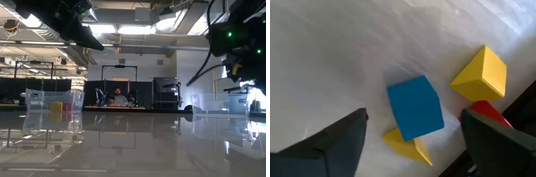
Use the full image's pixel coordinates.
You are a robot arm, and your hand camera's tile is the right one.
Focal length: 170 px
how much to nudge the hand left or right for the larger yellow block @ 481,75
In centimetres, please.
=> right 4.3cm
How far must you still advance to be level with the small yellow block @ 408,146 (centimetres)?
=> 1.8cm
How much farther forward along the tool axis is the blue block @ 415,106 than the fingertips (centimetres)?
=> 0.8cm
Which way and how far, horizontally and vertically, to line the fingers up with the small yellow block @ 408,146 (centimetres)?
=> left 0.3cm / down 3.9cm
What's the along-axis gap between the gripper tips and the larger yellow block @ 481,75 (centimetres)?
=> 1.3cm
